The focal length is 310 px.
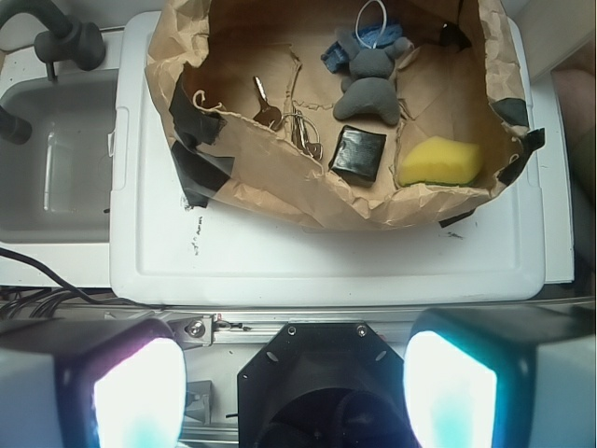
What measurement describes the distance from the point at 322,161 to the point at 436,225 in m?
0.122

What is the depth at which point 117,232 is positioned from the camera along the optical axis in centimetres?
29.0

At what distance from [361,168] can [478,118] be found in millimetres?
119

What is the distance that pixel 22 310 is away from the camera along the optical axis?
0.955 feet

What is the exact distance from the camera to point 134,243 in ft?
0.947

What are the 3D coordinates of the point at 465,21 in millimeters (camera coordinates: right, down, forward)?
(144, -163, 225)

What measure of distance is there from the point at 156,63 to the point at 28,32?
268mm

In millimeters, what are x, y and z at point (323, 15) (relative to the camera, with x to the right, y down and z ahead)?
(38, -207, 288)

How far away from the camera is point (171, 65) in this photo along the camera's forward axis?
0.582ft

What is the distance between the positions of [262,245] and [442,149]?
17.5cm

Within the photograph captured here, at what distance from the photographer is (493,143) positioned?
0.225 m

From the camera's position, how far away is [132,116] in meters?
0.298

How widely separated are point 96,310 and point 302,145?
254 millimetres

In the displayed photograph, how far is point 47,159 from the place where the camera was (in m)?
0.310

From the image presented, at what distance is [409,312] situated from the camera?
0.910ft

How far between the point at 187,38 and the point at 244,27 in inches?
5.25

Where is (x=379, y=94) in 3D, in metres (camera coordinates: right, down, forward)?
(0.083, -0.116, 0.263)

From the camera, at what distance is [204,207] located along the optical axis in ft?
0.953
